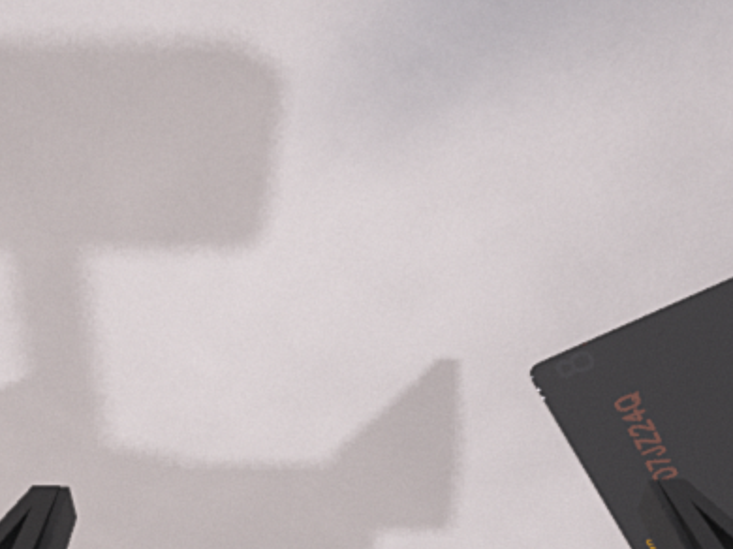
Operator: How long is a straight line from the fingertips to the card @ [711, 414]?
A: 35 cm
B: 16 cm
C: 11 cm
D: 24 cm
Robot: C
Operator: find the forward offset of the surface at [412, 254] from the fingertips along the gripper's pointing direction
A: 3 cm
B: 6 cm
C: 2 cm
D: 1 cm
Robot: B
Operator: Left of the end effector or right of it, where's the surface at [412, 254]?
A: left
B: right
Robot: B
